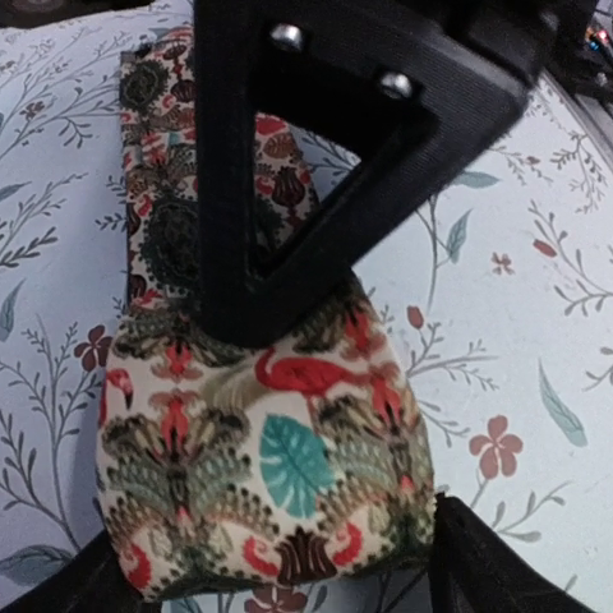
**Question:** Give the vertical distance between the gripper's pointing direction and the fabric located at (272, 465) in the hand-mounted camera view.
Options: up: 26 mm | down: 26 mm
**Answer:** up: 26 mm

**Question:** Q: lateral offset of the fabric located at (272, 465) from the end effector's fingertips. Answer in millimetres.
**Answer:** left: 5 mm

